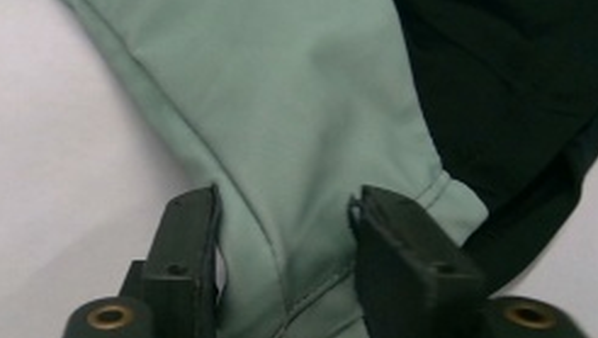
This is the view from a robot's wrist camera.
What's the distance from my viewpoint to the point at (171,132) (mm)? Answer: It's roughly 122 mm from the lens.
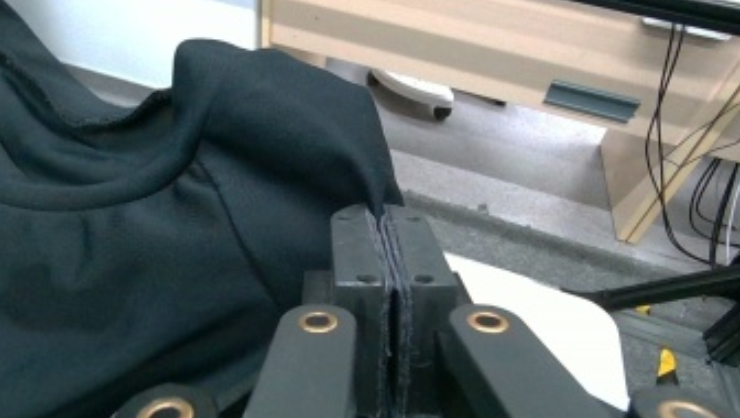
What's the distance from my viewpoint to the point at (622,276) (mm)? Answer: It's roughly 1345 mm from the lens.
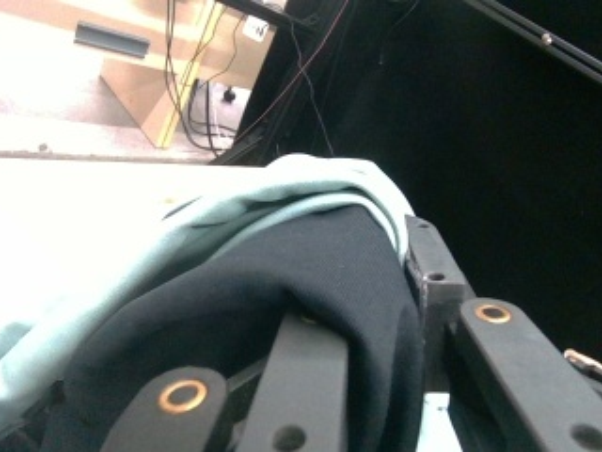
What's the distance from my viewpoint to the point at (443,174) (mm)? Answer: It's roughly 1238 mm from the lens.
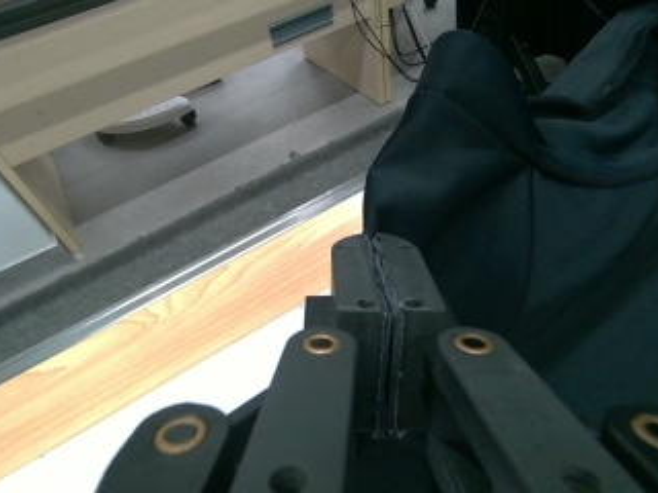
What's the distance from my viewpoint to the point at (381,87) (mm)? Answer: It's roughly 1600 mm from the lens.
